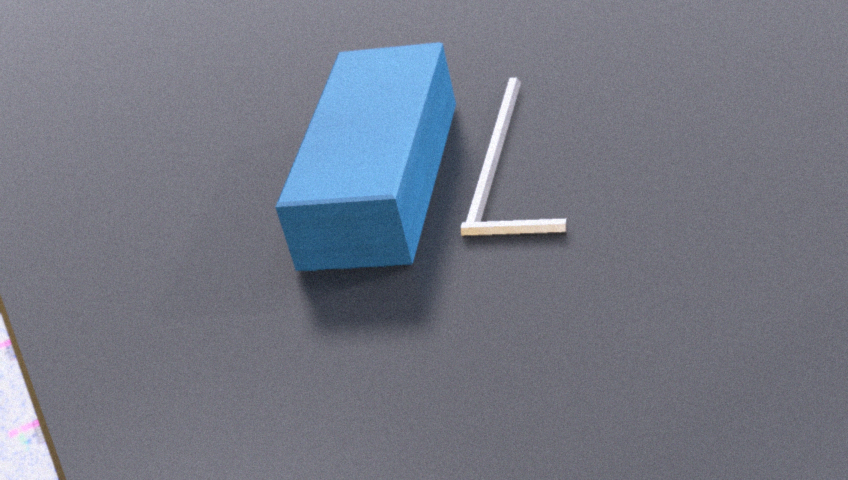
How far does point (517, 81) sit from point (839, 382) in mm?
167

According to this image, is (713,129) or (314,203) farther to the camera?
(713,129)

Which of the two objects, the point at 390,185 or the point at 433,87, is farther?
the point at 433,87

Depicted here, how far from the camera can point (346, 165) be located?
402 mm

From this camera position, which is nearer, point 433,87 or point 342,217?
point 342,217

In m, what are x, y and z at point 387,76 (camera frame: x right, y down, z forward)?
(-0.011, -0.049, 0.438)

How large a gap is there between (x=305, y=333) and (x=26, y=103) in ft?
0.636

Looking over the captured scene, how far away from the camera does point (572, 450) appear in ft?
1.087

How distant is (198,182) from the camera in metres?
0.458

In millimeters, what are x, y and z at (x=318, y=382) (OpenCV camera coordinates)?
(-27, 36, 369)

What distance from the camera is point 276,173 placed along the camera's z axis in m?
0.453

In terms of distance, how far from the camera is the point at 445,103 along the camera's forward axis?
1.471 feet

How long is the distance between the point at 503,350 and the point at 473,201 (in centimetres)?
6.2

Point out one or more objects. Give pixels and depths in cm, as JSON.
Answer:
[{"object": "hex key", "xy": [486, 180], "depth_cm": 41.9}]

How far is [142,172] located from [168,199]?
22mm

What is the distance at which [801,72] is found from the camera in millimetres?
438

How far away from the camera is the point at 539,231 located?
1.303 feet

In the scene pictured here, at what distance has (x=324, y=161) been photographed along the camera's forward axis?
40.6 centimetres
